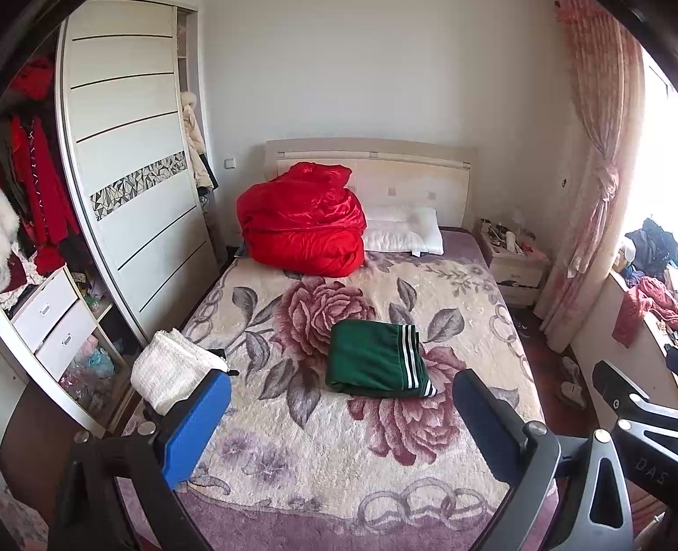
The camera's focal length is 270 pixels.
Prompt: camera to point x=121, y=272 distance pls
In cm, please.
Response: The camera is separated from point x=121, y=272 by 114.3 cm.

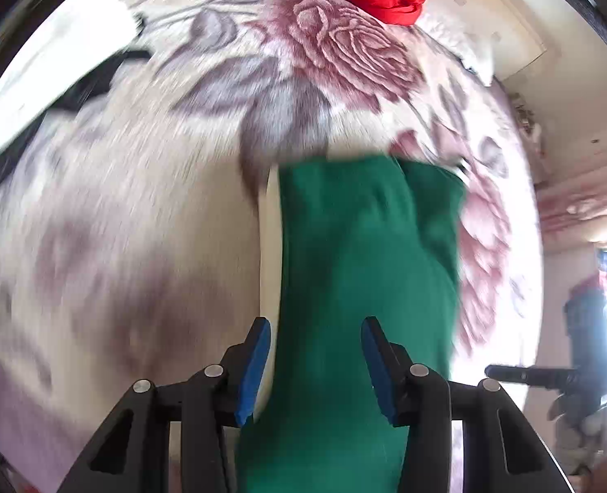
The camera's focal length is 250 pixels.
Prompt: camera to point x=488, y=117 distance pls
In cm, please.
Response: The camera is separated from point x=488, y=117 by 61.1 cm.

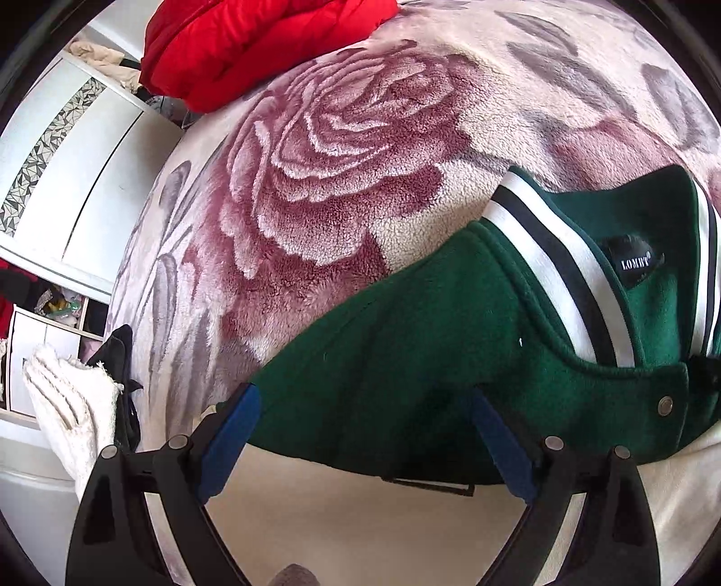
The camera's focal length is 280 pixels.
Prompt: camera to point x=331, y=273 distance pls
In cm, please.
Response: The camera is separated from point x=331, y=273 by 20.7 cm.

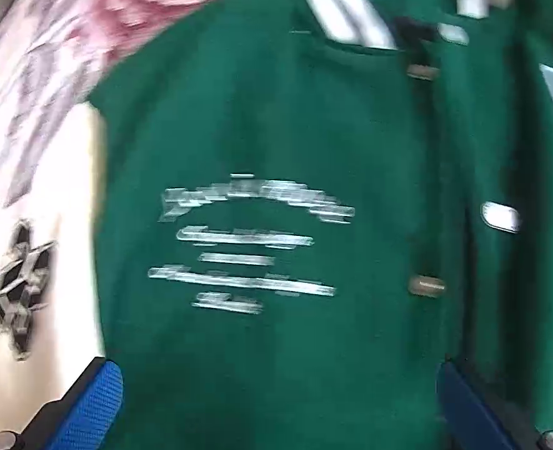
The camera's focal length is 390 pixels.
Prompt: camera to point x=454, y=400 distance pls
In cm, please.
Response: The camera is separated from point x=454, y=400 by 9.4 cm.

